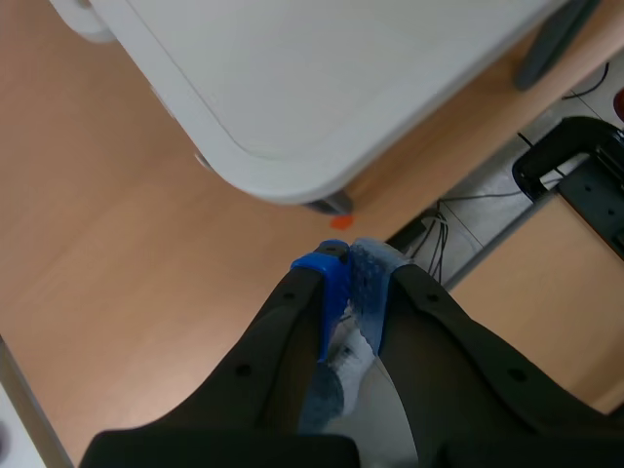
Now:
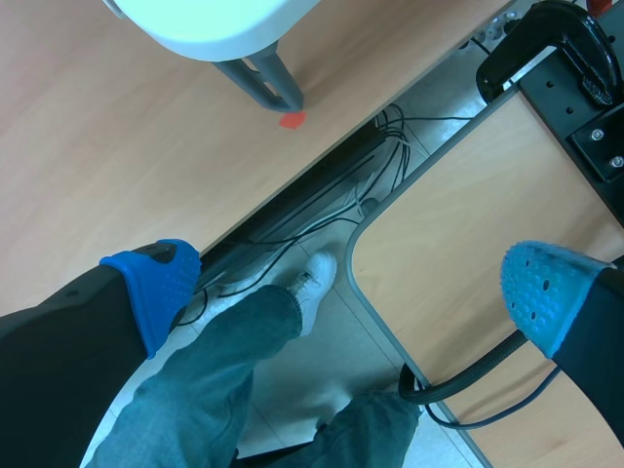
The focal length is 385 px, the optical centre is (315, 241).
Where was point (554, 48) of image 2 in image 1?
[588, 155]
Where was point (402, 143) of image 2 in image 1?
[439, 222]
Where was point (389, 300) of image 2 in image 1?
hidden
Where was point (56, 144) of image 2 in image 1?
[128, 244]
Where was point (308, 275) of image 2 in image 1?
[349, 350]
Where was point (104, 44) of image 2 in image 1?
[175, 158]
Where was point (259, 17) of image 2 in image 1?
[331, 174]
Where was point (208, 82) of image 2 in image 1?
hidden
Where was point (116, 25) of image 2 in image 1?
[186, 143]
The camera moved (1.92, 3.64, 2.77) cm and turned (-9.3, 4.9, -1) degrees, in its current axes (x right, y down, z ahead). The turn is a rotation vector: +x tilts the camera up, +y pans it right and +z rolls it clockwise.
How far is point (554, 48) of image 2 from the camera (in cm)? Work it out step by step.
In image 1: (588, 155)
Lens distortion: small
Corrected for the turn = (588, 155) rotated by (9.3, -4.9, 1) degrees = (555, 98)
Parallax in y = 98 - 48 = 50 px
Pixels from centre = 98 - 241 = -143 px
Depth = (focal length · move down - pixels from centre · move ahead) / parallax = (385 · 3.64 - (-143) · 2.77) / 50 = (1401.4 - (-396.11)) / 50 = 1797.51 / 50 = 36.0 cm
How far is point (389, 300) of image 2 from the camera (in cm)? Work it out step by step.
In image 1: hidden, so can't triangulate
Estimated depth ≈ 40.2 cm
